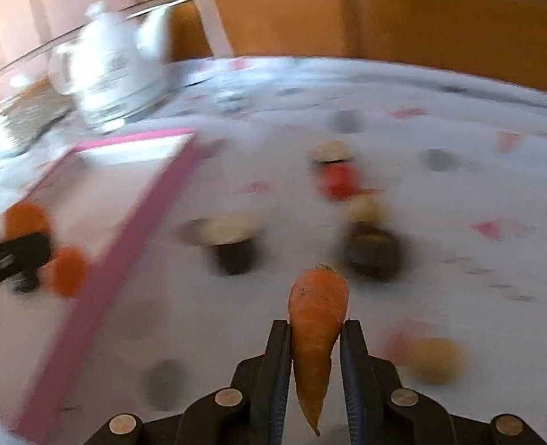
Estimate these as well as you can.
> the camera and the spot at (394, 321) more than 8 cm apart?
yes
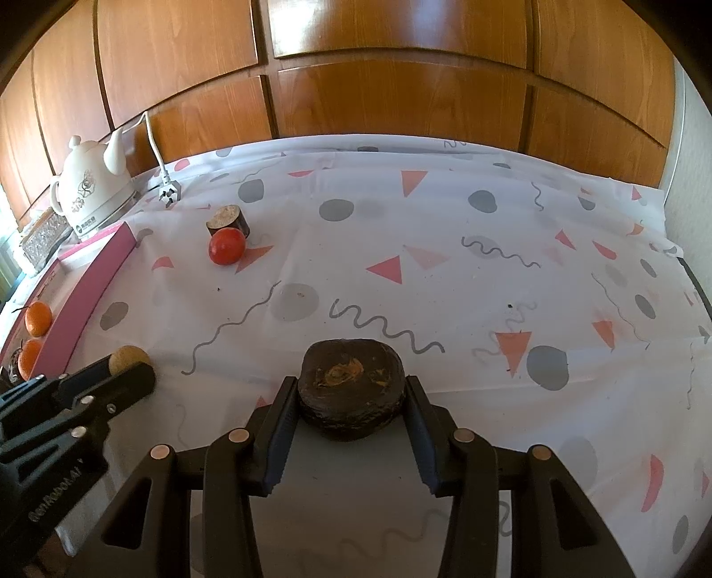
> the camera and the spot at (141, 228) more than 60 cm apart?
no
